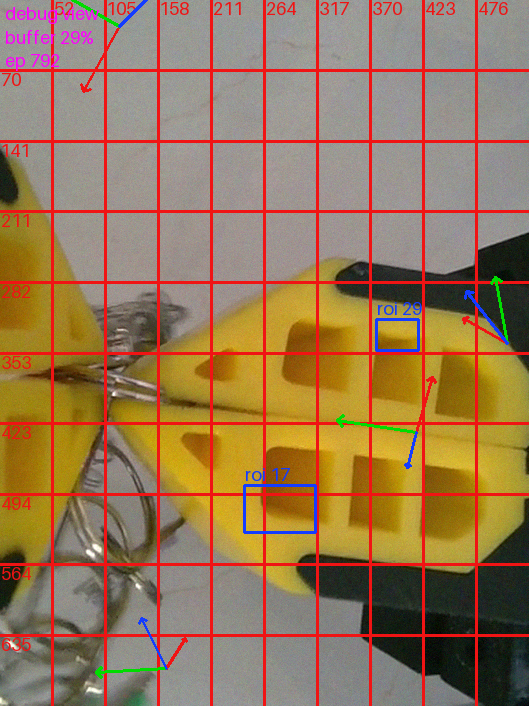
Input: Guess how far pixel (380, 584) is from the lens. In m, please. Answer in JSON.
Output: {"value_m": 0.076}
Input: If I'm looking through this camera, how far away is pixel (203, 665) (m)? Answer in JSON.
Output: {"value_m": 0.266}
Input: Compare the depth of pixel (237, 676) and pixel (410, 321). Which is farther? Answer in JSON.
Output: {"value": "pixel (237, 676)"}
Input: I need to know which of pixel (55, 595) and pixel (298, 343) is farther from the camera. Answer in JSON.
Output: {"value": "pixel (55, 595)"}
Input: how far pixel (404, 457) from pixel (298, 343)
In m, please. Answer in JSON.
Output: {"value_m": 0.026}
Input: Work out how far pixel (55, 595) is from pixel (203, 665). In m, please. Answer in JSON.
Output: {"value_m": 0.082}
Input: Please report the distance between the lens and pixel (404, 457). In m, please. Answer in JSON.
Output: {"value_m": 0.079}
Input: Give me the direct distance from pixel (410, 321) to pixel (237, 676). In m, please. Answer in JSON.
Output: {"value_m": 0.256}
